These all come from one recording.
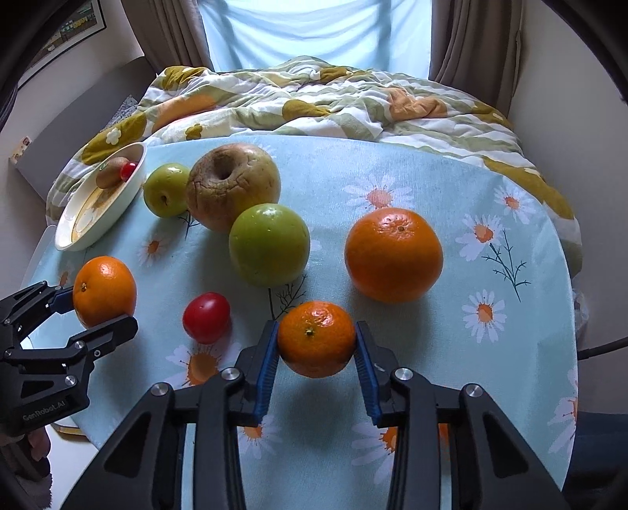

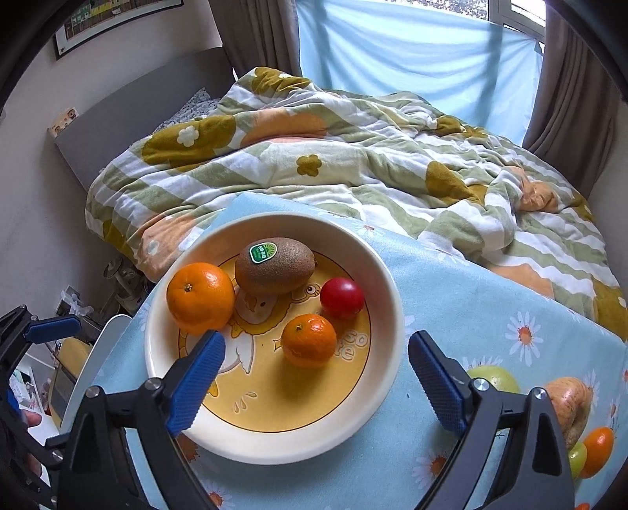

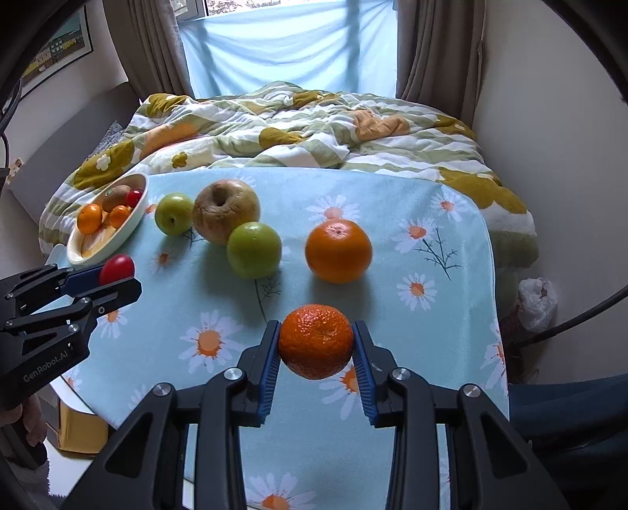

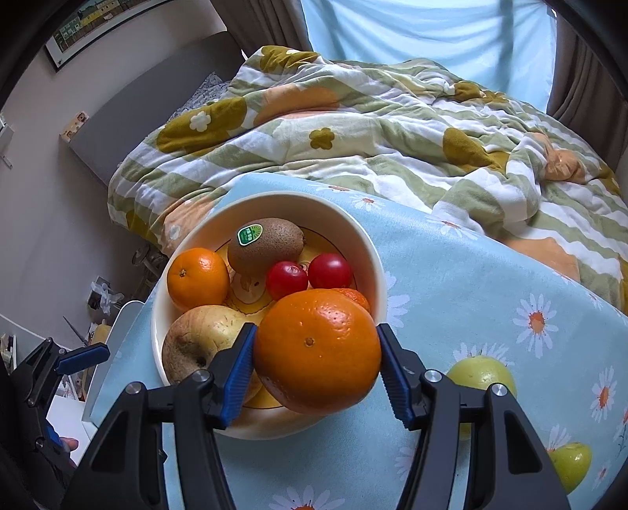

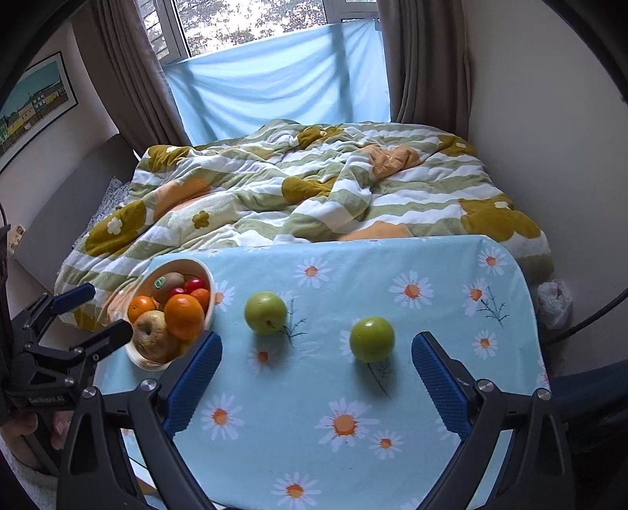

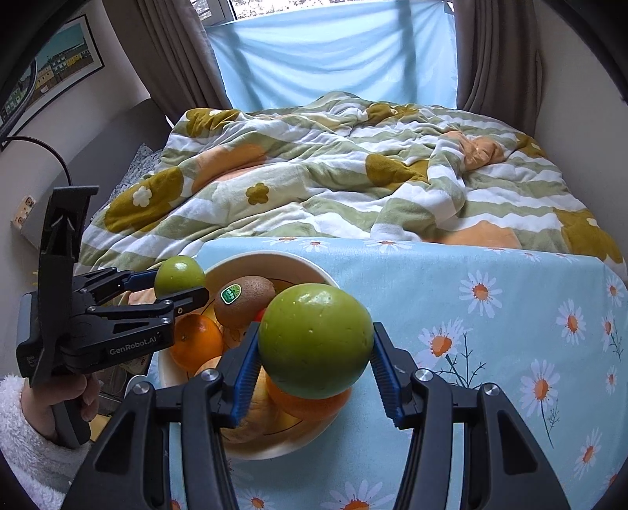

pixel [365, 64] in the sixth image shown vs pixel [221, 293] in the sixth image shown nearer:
Pixel [221, 293] in the sixth image shown
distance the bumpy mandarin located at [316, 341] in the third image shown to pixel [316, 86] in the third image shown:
1.55 metres
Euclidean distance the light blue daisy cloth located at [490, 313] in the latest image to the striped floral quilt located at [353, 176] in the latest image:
0.50 metres
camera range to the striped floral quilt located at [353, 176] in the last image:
0.59 metres
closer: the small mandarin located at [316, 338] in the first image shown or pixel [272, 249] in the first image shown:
The small mandarin located at [316, 338] in the first image shown
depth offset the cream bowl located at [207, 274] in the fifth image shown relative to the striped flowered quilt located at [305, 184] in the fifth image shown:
-0.39 metres
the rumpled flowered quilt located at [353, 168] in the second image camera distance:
0.56 metres
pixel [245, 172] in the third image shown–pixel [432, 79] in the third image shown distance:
1.22 metres
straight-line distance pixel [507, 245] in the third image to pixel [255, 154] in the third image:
0.73 metres
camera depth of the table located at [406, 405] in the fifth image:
0.23 metres
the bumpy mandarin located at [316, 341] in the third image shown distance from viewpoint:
0.10 metres
